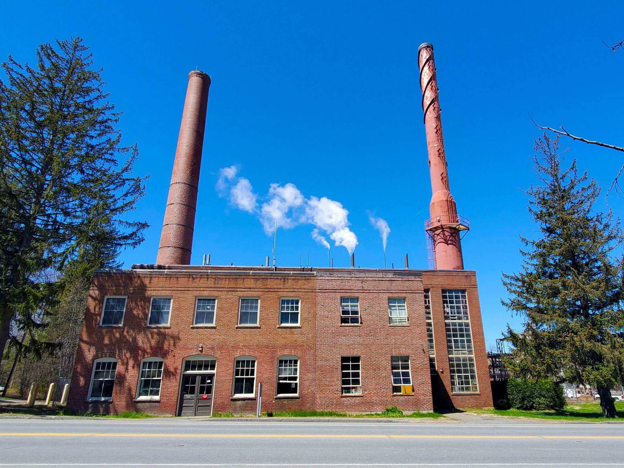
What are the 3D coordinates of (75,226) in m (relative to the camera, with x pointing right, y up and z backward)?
(-13.40, 0.44, -19.75)

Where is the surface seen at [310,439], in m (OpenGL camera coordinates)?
(-0.05, -5.26, -9.27)

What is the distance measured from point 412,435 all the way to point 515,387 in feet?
55.7

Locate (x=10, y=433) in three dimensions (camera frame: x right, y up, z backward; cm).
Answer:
(-845, -560, -967)

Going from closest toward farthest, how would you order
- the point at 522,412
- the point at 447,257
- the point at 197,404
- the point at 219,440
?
the point at 219,440 < the point at 197,404 < the point at 522,412 < the point at 447,257

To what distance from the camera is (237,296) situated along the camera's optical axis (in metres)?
19.5

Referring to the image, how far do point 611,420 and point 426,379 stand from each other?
8.29 m

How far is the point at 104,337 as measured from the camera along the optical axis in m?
18.1

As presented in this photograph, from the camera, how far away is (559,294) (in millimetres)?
20255

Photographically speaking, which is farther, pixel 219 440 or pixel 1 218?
pixel 1 218

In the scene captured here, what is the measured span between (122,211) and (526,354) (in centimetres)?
2490

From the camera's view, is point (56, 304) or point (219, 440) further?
point (56, 304)

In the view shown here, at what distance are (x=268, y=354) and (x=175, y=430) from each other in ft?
25.4

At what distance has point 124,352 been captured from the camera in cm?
1796

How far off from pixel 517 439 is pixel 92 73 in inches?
1067

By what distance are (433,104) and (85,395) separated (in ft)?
108

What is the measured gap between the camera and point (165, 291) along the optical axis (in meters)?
19.2

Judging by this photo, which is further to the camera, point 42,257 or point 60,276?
point 60,276

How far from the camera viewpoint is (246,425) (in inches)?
501

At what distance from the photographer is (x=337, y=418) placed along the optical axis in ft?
50.8

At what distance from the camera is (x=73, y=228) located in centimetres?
1970

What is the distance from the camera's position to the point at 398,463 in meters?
6.87

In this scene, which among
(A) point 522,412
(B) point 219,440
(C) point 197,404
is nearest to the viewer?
(B) point 219,440
